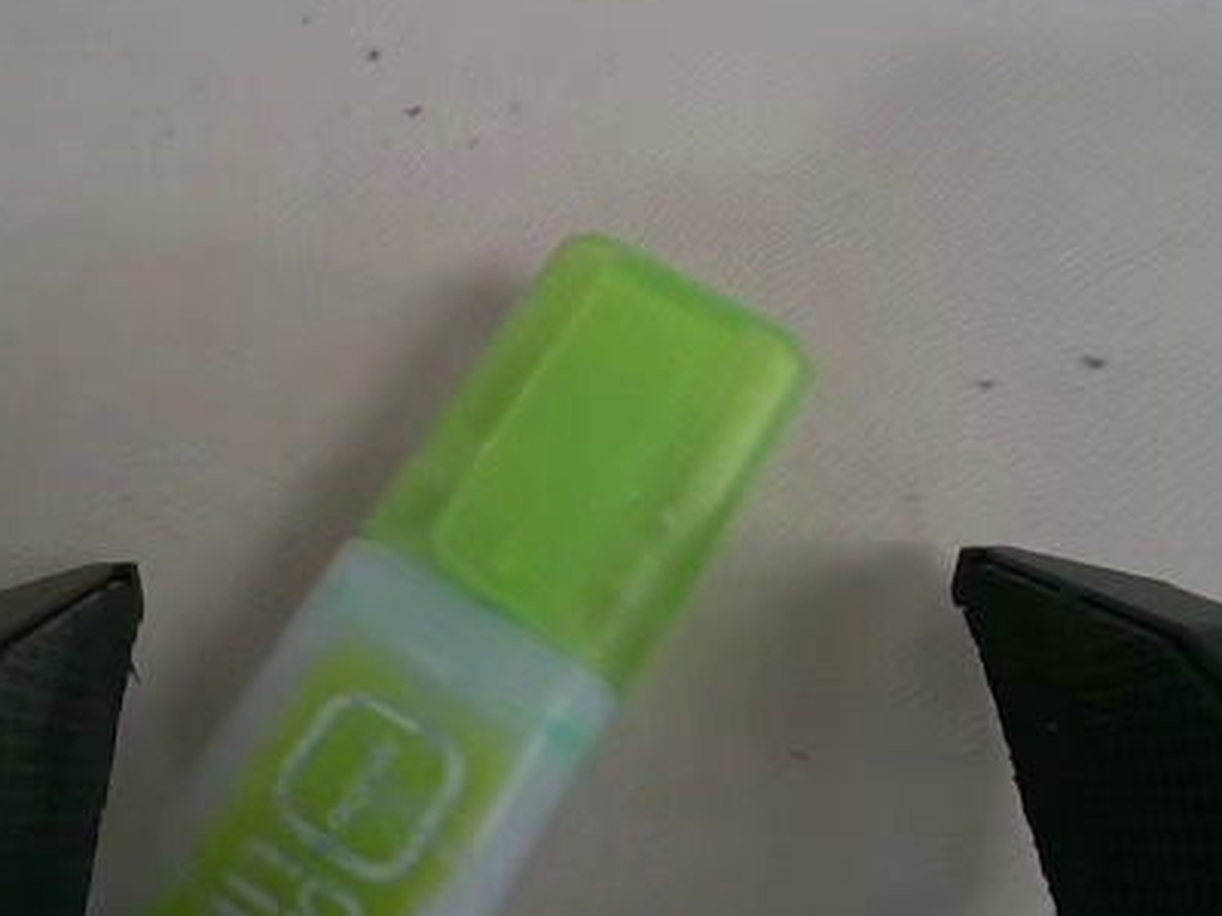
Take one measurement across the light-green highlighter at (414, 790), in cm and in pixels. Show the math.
True size ≈ 2.3 cm
Edges: (248, 691), (523, 856)
Size in pixels = sqrt((523 - 248)^2 + (856 - 691)^2) = 321 px
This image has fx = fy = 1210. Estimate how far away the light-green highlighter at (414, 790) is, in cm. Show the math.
Depth = focal length * true size / size in pixels = 1210 * 2.3 / 321 = 8.7 cm
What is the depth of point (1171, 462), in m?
0.107
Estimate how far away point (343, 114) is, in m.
0.123
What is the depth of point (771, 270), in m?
0.114
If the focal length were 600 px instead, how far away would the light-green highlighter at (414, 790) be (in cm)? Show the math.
Depth = focal length * true size / size in pixels = 600 * 2.3 / 321 = 4.3 cm
